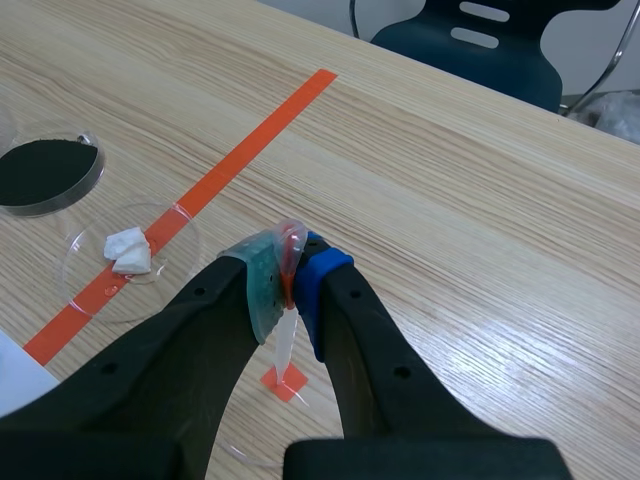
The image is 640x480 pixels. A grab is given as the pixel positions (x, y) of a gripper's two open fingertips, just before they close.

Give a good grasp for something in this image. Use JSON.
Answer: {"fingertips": [[98, 279], [163, 232]]}

